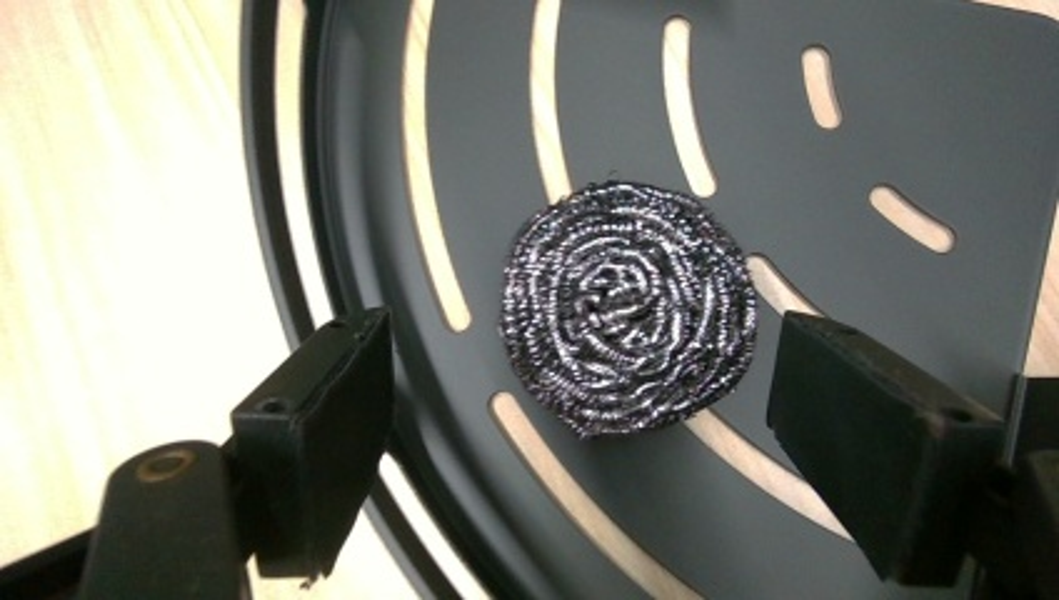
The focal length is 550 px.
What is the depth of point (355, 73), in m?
0.171
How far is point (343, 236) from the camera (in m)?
0.164
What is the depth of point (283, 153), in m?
0.174
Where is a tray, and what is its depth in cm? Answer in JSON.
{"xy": [950, 113], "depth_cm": 15.5}
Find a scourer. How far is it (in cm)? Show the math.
Pixel: (628, 308)
Edge pixels: (503, 308), (755, 308)
Span in the image = 755 - 503 = 252 px
True span ≈ 5.6 cm
Distance from the camera = focal length · true span / span in the image = 550 · 5.6 / 252 = 12.2 cm
